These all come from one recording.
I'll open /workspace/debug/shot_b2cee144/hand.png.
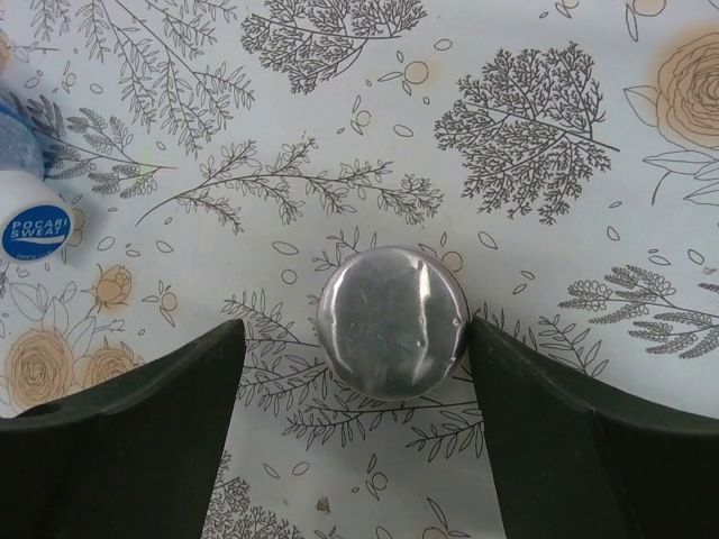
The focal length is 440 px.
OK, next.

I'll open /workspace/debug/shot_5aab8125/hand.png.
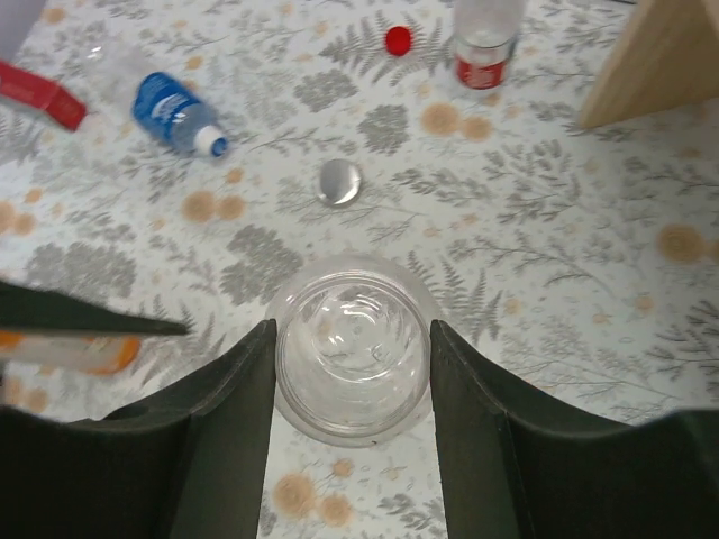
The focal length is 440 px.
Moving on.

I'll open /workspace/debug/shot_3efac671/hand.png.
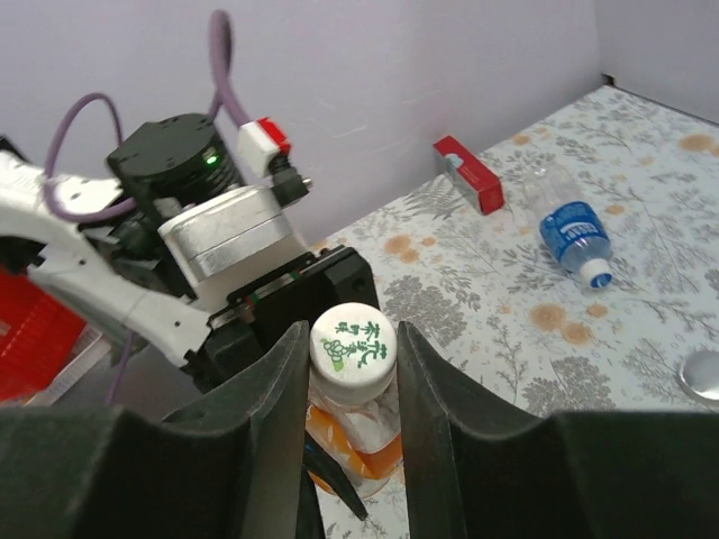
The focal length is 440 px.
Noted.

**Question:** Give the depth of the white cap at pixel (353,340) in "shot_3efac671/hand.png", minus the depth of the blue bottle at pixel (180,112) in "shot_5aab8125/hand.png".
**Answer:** -34.1 centimetres.

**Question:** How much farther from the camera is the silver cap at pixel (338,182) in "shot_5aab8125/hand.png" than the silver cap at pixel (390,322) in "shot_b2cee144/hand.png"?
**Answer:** 32.9 centimetres.

